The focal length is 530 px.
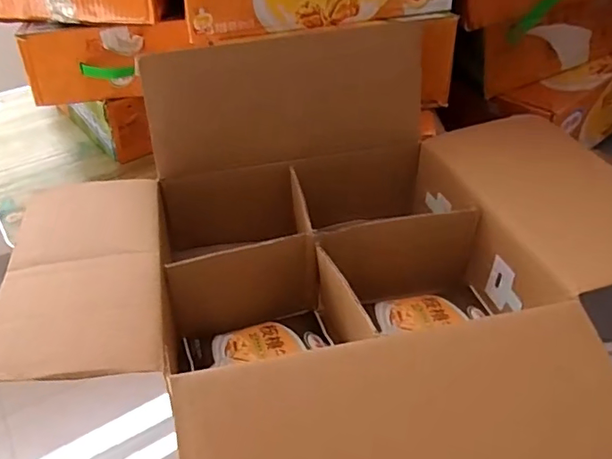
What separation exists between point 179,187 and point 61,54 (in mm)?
308

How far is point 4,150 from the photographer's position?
2.754 feet

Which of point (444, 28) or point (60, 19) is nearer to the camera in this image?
point (444, 28)

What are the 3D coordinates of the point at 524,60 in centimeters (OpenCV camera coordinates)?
(27.8, -22.1, 73.1)

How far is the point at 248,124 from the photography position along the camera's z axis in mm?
563

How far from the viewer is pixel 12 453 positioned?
1.388 metres

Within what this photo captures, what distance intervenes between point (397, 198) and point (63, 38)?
19.75 inches

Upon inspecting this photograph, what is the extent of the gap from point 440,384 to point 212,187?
1.084 ft

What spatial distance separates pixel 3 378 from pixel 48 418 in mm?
1322

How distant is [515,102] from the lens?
2.498 feet

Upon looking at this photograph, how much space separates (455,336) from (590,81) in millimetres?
540

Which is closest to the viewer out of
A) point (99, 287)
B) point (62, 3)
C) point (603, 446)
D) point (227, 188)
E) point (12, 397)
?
point (603, 446)

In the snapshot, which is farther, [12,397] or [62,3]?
[12,397]

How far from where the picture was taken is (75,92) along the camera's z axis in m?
0.744

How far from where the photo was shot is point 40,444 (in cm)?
151.4

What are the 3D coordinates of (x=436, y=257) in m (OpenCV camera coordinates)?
(0.124, 0.027, 0.547)

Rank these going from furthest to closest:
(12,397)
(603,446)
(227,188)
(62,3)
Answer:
1. (12,397)
2. (62,3)
3. (227,188)
4. (603,446)

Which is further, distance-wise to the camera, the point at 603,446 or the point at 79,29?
the point at 79,29

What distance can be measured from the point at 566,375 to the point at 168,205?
0.409 m

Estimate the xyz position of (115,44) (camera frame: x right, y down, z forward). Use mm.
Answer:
(-273, -264, 723)

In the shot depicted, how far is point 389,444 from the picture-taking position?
1.167 ft

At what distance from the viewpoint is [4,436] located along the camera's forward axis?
134.5 cm

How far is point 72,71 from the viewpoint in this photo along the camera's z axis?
0.727 metres
